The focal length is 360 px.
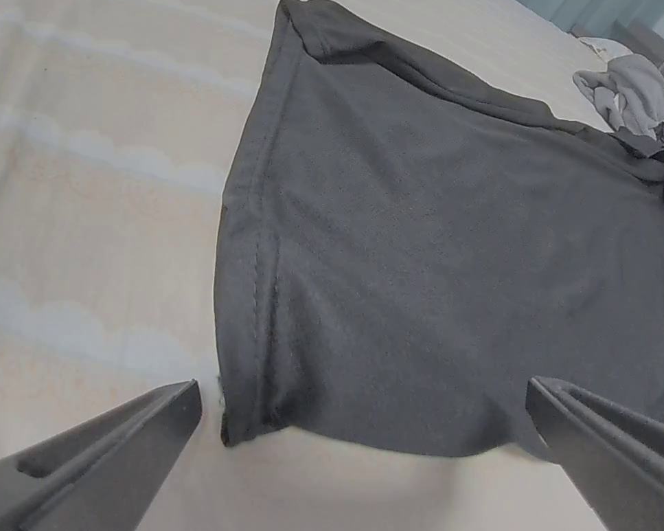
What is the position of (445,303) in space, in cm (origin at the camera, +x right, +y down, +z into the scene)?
(4.9, 1.7, 15.1)

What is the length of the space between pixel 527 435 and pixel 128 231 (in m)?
0.18

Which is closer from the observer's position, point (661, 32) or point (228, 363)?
point (228, 363)

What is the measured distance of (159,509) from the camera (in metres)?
0.09

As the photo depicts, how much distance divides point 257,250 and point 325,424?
2.55 inches

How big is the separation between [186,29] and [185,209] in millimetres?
151

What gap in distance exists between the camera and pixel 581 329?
0.574 feet

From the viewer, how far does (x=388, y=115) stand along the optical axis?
209 millimetres

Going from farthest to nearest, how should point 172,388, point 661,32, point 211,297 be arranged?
point 661,32 → point 211,297 → point 172,388

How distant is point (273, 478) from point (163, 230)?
0.10m

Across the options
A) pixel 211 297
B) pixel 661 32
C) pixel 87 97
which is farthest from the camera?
pixel 661 32

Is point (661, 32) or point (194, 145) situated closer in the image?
point (194, 145)

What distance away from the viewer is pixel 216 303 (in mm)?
118

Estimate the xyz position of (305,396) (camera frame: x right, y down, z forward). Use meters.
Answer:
(-0.009, 0.042, 0.114)

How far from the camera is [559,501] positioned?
126 millimetres

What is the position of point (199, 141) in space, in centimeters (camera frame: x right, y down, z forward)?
(-6.4, -5.8, 15.8)

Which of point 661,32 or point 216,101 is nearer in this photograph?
point 216,101

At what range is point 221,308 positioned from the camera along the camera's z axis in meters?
0.12

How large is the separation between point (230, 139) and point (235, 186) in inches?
1.45

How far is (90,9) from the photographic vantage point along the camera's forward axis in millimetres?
177

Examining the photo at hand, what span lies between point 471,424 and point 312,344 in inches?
2.65

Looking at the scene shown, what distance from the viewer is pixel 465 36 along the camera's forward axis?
395 millimetres

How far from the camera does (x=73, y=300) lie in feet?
0.35
